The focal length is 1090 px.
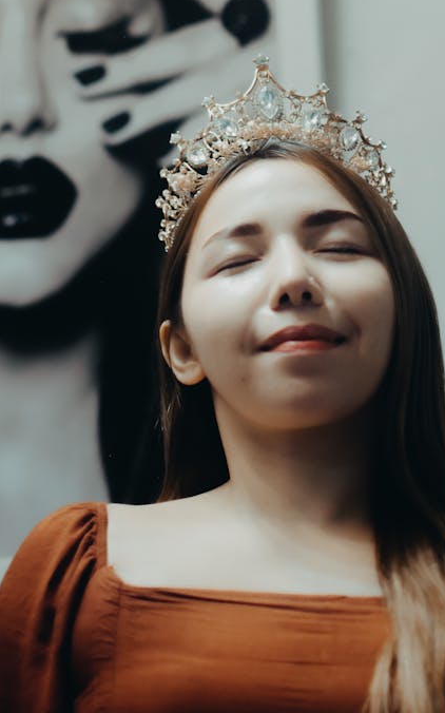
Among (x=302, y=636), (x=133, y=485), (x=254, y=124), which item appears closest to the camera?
(x=302, y=636)

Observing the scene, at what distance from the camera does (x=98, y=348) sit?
1.53 meters

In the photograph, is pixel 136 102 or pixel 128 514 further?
pixel 136 102

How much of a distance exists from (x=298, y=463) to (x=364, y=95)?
654 mm

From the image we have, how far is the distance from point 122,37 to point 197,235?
0.61 meters

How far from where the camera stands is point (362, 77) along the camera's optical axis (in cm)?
149

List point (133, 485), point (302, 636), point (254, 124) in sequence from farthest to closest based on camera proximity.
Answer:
point (133, 485)
point (254, 124)
point (302, 636)

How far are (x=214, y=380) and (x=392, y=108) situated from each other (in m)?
0.63

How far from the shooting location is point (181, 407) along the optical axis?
1.16m

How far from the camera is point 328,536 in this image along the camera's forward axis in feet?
3.35

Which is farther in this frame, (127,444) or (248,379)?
(127,444)

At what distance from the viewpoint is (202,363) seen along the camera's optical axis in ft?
3.38

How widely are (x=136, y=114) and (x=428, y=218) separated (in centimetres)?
44

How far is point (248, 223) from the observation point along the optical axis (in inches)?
39.6

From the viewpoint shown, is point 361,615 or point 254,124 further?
point 254,124

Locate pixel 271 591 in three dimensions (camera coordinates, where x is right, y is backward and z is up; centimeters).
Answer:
(4, -97, -20)

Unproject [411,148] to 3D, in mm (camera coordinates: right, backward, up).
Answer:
(257, -1464, 282)

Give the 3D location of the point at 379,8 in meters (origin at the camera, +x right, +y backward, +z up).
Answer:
(0.22, -1.50, 0.49)

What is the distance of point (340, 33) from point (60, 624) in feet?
3.00

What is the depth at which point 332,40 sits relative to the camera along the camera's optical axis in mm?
1504

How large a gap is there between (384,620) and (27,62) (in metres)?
1.00

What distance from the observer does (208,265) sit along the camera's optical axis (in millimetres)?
1026

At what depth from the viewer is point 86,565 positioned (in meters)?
1.01
